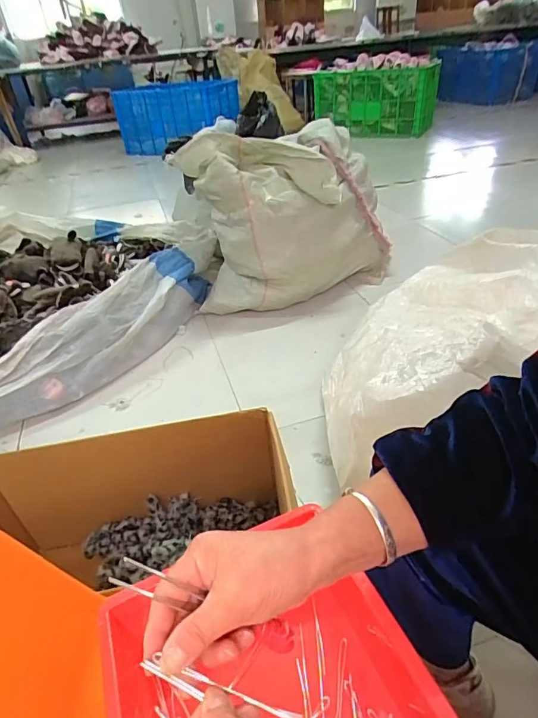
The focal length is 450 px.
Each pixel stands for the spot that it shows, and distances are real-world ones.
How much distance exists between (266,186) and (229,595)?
1.270 metres

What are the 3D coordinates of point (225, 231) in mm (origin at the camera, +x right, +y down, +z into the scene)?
(-141, -412, 1443)

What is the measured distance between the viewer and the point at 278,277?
4.950 feet

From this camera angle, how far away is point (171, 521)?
866 millimetres

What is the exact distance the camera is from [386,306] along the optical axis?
1110 millimetres

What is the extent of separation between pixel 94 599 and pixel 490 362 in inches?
21.52

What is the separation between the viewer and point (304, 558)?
0.315m

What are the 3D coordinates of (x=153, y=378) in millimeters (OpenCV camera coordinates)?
(-349, 60, 1349)

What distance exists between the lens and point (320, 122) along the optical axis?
144.8 centimetres

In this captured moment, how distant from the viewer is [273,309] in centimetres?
160.0

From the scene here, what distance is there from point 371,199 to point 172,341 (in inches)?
36.44

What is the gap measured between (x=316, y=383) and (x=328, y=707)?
96.4cm

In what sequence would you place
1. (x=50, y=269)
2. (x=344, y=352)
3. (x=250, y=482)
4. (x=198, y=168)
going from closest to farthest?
(x=250, y=482)
(x=344, y=352)
(x=198, y=168)
(x=50, y=269)

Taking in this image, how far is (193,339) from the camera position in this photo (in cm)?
150.8

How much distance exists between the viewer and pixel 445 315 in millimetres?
1035

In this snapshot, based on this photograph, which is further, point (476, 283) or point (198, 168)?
point (198, 168)

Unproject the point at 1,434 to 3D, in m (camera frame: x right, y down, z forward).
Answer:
(-0.733, 0.208, 1.225)

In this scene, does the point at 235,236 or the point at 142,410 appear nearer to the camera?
the point at 142,410

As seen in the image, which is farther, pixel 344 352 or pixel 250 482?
pixel 344 352

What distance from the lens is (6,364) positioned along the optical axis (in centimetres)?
120.2

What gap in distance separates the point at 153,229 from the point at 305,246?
670 millimetres

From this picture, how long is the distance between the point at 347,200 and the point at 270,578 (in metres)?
1.439

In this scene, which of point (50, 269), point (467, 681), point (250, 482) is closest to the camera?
point (467, 681)
